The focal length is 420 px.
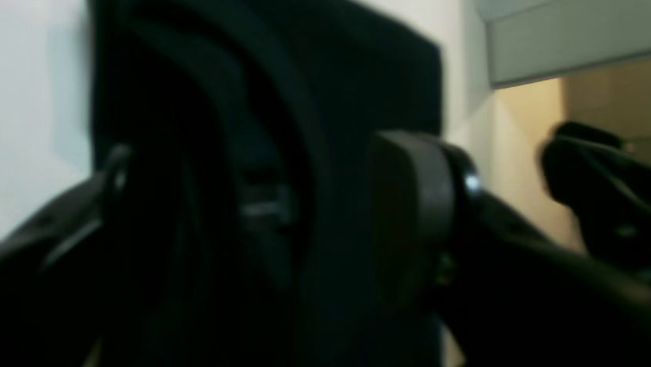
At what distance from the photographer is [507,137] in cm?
61.1

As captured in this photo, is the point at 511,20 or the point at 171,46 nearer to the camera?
the point at 171,46

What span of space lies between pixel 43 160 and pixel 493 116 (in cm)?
53.6

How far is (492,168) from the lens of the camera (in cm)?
53.6

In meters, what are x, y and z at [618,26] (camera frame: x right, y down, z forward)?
(0.320, -0.172, 0.502)

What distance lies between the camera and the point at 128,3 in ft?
0.503

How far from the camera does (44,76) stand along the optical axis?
0.435ft

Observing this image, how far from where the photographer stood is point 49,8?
136mm

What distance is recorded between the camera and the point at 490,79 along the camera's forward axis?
570 mm

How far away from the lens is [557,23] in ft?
1.746

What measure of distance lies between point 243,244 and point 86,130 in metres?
0.080

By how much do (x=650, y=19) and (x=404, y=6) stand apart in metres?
0.297

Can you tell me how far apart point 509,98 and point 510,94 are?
0.044 feet

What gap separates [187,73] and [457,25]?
0.399 metres

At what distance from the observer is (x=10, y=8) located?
0.126 meters

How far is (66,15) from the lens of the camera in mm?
141

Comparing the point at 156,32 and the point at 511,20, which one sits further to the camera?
the point at 511,20

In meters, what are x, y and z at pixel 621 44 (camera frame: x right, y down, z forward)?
(0.322, -0.152, 0.501)

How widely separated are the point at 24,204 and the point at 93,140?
1.26 inches

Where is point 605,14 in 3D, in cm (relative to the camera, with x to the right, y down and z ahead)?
(30.9, -18.8, 50.8)
